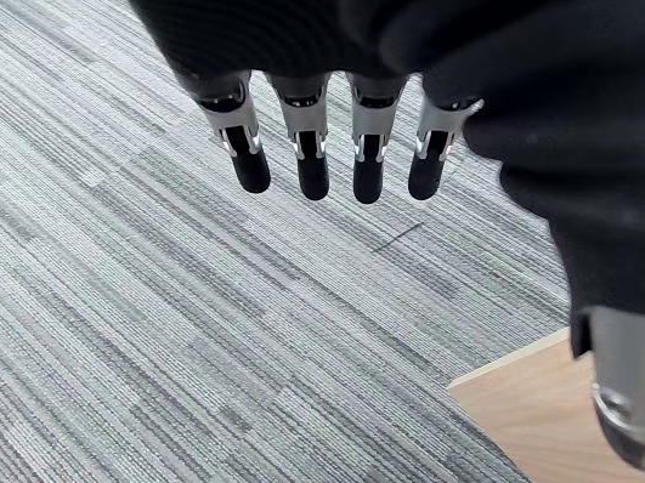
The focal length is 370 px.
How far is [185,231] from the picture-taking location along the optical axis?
633 mm

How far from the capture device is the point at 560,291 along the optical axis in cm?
56.8

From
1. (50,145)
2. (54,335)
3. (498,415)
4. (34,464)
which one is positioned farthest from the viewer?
(50,145)

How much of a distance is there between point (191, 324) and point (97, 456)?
0.190 metres

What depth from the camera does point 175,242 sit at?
624 millimetres

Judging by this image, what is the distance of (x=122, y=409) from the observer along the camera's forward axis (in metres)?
0.498

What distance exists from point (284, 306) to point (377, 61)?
20.46 inches

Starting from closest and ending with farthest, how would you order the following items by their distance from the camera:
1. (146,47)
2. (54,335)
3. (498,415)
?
(498,415)
(54,335)
(146,47)

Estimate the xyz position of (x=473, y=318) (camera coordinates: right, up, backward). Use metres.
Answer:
(0.235, -0.120, -0.548)

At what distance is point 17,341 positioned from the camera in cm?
54.6

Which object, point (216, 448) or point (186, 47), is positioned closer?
point (186, 47)

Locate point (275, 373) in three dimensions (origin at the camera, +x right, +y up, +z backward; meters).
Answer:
(-0.066, -0.186, -0.516)

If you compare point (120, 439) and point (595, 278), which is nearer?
point (595, 278)

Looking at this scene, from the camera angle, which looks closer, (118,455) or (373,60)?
(373,60)

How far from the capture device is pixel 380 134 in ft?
0.488

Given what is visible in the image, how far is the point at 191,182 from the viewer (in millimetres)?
684

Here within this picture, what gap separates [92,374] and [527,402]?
1.767 ft

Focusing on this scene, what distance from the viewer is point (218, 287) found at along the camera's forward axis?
582 mm

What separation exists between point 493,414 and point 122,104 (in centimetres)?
83.8

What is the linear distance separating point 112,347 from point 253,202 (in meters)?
0.305

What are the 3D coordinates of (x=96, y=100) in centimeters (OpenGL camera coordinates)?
(-44.2, 27.7, -78.8)

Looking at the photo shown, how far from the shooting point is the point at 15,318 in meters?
0.563

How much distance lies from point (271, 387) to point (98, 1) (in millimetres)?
978
